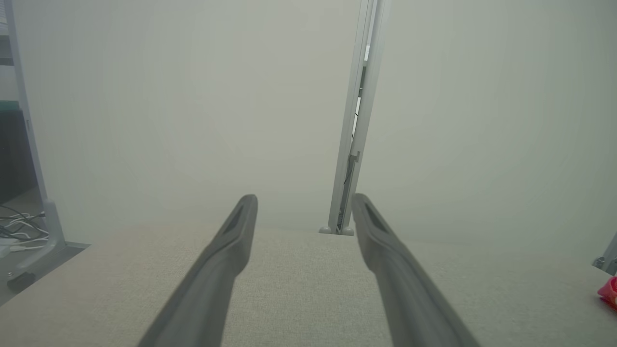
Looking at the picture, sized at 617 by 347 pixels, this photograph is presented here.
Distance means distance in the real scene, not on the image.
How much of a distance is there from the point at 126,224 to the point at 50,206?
0.26 meters

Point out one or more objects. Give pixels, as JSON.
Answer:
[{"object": "garment", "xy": [610, 292]}]

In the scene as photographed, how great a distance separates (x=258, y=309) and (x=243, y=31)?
0.64 m

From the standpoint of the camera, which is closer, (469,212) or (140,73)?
(140,73)

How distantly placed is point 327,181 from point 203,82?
45.1 cm

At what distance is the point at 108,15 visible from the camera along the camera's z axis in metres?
0.59

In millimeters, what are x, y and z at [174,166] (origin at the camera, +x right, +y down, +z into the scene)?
(-408, -48, 719)

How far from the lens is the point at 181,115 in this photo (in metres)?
0.67

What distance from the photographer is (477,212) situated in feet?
2.47

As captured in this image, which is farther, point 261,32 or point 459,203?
point 459,203

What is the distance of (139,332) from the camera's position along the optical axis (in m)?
0.24

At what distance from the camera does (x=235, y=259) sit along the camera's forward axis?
0.08 m

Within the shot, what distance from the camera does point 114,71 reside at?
2.089 ft

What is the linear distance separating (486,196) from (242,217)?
877 mm

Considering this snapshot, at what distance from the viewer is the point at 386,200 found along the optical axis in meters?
0.75

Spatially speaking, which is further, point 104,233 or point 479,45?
point 104,233

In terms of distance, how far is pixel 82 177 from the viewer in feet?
2.40

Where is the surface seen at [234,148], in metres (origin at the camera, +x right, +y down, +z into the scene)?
(-0.219, -0.099, 0.700)
